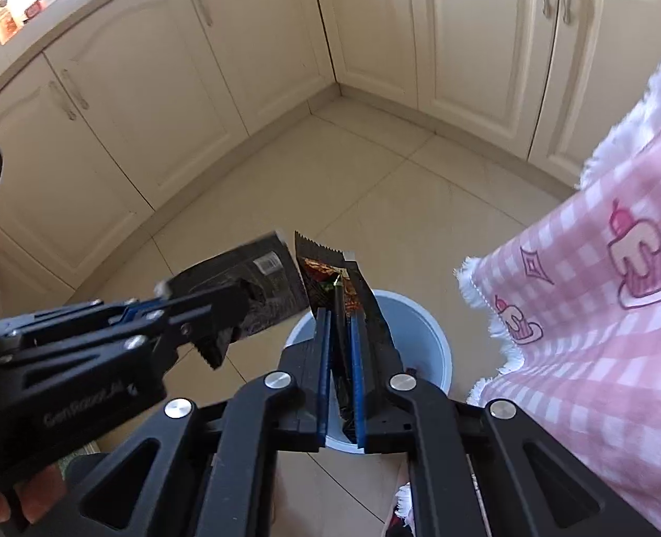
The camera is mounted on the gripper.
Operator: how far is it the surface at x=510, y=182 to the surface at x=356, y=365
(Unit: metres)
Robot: 0.979
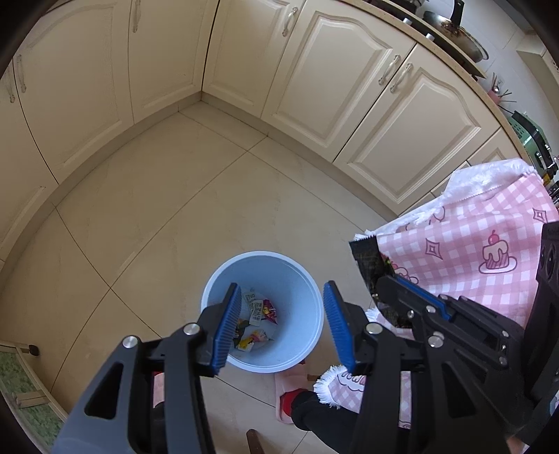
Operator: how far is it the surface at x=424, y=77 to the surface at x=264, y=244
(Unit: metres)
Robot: 0.829
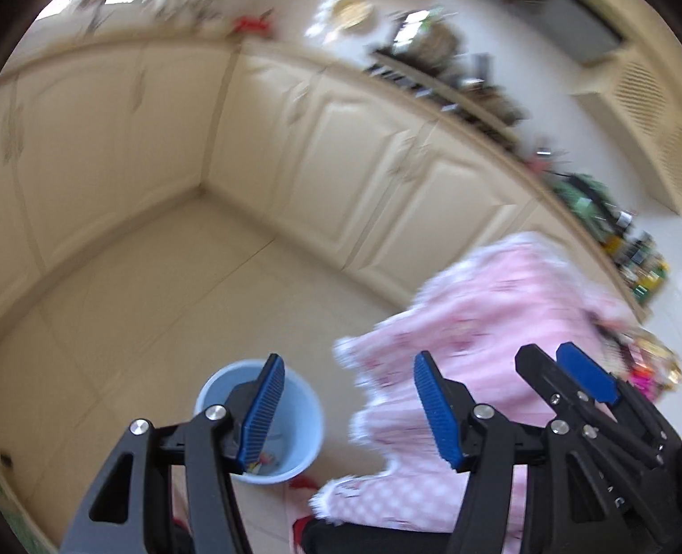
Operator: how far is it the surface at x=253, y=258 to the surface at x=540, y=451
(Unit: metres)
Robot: 1.128
